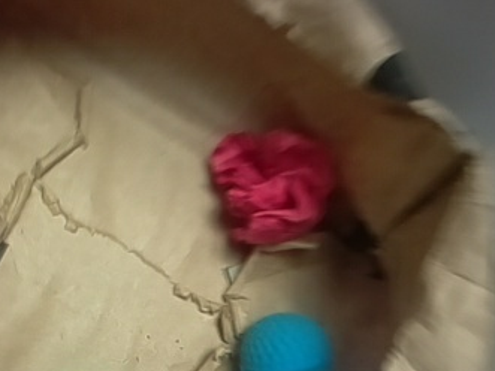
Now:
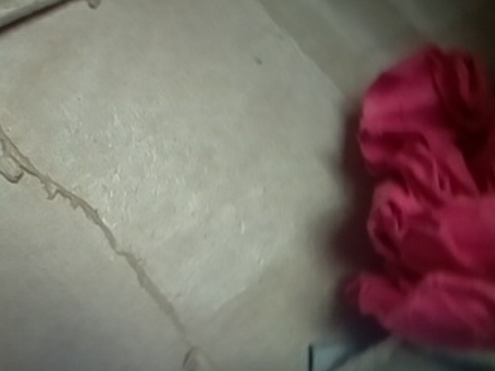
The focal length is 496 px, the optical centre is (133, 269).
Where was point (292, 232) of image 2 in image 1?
[200, 222]
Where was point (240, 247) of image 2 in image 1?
[180, 235]
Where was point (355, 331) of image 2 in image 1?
[240, 255]
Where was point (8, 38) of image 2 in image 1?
[53, 170]
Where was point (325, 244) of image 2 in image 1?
[216, 223]
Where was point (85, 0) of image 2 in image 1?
[81, 146]
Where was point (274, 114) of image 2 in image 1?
[176, 174]
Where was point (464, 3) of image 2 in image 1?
[240, 108]
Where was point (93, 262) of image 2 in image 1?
[120, 258]
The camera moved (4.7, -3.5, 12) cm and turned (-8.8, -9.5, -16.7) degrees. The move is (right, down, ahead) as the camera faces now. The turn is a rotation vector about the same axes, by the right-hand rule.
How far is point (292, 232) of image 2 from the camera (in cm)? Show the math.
Match in image 1: (200, 222)
Lens distortion: small
With the camera's turn undone = (200, 222) rotated by (8.8, 9.5, 16.7) degrees = (311, 176)
Disparity in y = 176 − 232 = -56 px
Pixels from centre = 176 − 269 = -93 px
Depth = (focal length × move down − pixels from centre × move ahead) ÷ disparity = (496 × (-3.5) − (-93) × 12) ÷ (-56) = (-1736 − (-1116)) ÷ (-56) = -620 ÷ (-56) = 11.1 cm
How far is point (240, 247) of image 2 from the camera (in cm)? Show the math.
Match in image 1: (180, 235)
Lens distortion: small
With the camera's turn undone = (180, 235) rotated by (8.8, 9.5, 16.7) degrees = (286, 184)
Disparity in y = 184 − 247 = -63 px
Pixels from centre = 184 − 269 = -85 px
Depth = (focal length × move down − pixels from centre × move ahead) ÷ disparity = (496 × (-3.5) − (-85) × 12) ÷ (-63) = (-1736 − (-1020)) ÷ (-63) = -716 ÷ (-63) = 11.4 cm
